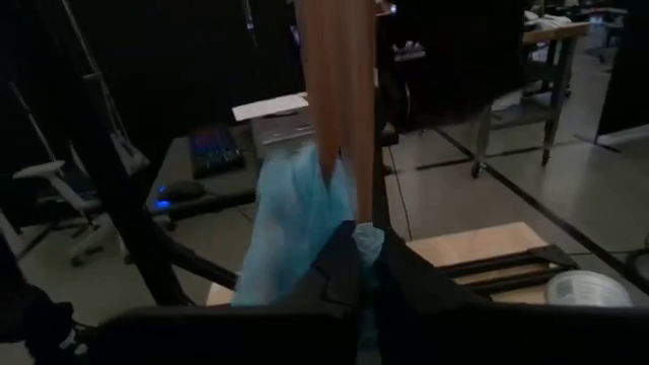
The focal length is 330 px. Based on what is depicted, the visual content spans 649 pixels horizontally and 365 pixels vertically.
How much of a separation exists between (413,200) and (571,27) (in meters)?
1.47

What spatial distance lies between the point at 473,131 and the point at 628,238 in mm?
1700

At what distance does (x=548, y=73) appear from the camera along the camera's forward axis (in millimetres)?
2388

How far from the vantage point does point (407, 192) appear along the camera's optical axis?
8.250 feet

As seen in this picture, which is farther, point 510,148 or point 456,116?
point 510,148

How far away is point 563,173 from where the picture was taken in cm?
241.1

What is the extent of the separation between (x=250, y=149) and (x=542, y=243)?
2.729 feet

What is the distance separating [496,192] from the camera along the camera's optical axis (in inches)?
91.54

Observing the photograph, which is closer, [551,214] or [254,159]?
[254,159]

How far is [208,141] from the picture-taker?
122.4 centimetres

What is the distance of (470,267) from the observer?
0.65 m

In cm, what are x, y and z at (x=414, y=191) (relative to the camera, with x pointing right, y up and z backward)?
(65.9, -5.4, -249.9)

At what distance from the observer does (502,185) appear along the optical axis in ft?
7.90

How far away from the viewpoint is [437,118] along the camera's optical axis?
234 millimetres

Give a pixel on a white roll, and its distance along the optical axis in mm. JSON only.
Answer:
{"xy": [587, 289], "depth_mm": 473}

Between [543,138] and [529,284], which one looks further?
[543,138]

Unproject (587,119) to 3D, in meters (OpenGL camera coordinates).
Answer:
(2.408, 0.599, -3.017)

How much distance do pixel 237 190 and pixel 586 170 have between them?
263.0 cm
